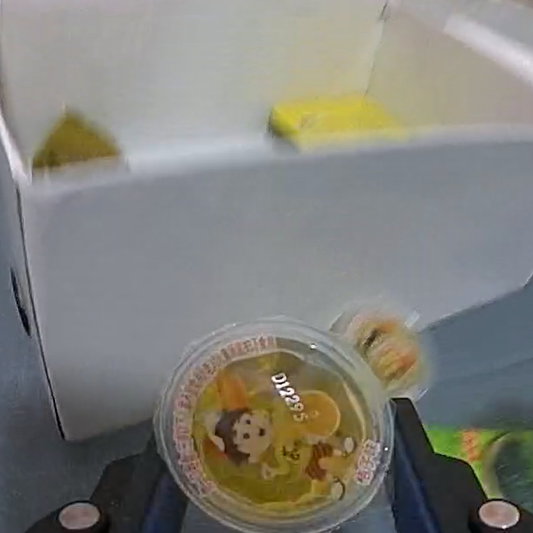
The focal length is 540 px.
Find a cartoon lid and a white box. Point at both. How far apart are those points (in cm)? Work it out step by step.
Cartoon lid: at (272, 424), depth ~ 10.2 cm
White box: at (213, 226), depth ~ 15.3 cm
Offset across the image ~ 4.6 cm
Depth offset = 15.3 - 10.2 = 5.1 cm
Straight-line distance = sqrt(offset across the image**2 + depth offset**2) = sqrt(4.6**2 + 5.1**2) = 6.9 cm
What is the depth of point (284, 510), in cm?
9.0
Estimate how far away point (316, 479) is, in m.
0.094
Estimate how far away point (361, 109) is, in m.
0.398
